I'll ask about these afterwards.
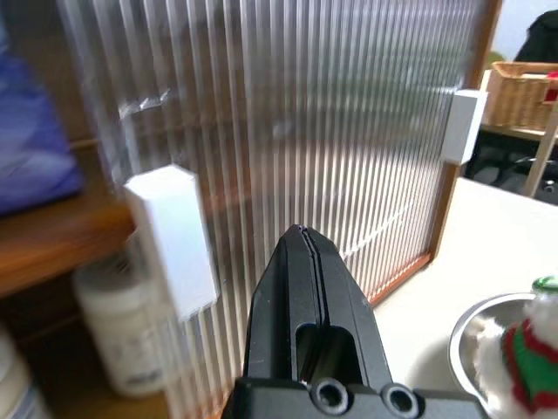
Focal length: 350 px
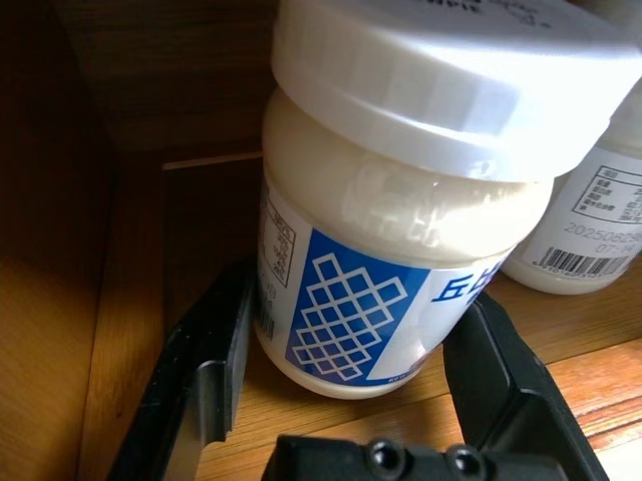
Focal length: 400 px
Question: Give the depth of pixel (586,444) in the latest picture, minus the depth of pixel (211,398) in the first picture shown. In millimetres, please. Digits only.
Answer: -132

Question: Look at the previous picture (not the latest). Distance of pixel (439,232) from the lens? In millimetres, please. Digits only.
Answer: 352

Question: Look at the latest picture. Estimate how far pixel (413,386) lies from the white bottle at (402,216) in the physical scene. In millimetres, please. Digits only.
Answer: 76

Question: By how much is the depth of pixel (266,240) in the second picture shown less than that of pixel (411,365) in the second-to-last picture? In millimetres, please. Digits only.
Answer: 206

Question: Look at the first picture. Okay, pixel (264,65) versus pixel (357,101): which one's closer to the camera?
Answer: pixel (264,65)

